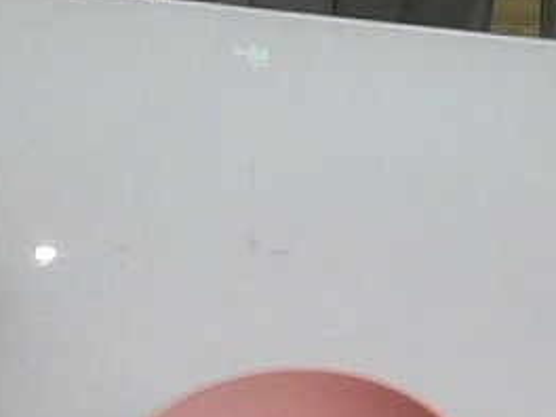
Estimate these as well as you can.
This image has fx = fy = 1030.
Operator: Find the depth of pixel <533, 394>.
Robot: 483 millimetres.
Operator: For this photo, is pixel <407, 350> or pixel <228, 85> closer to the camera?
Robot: Pixel <407, 350>.
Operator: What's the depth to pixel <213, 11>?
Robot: 969 millimetres.
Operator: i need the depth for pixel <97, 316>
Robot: 547 millimetres.
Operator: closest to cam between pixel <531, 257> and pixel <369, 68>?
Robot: Pixel <531, 257>.
